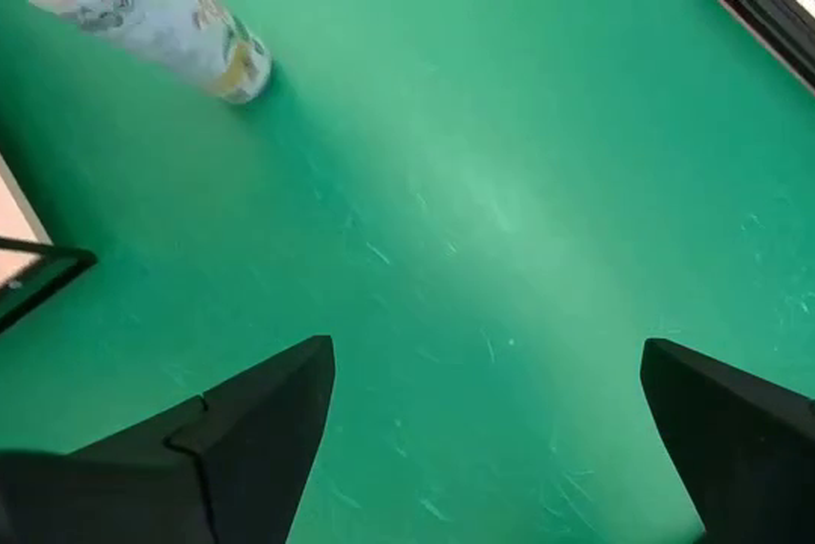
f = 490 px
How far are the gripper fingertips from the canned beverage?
Around 28.8 centimeters, I'd say.
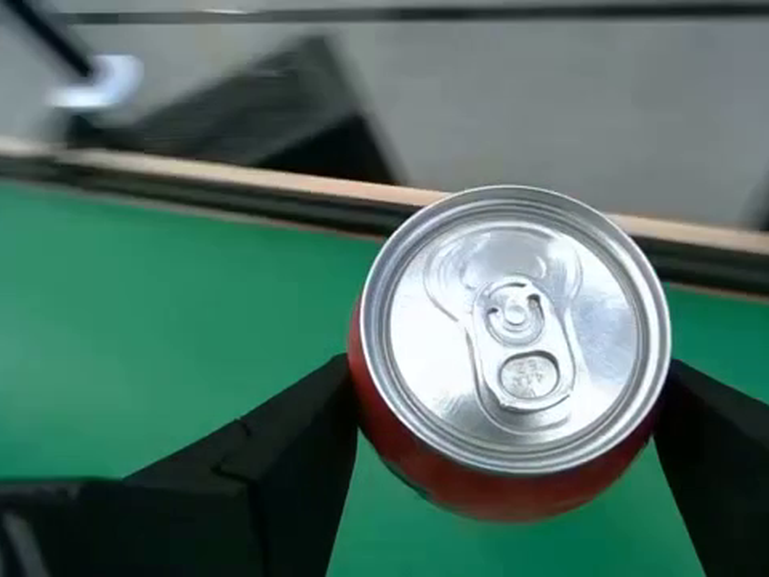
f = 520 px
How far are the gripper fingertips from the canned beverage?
Around 2.4 centimeters, I'd say.
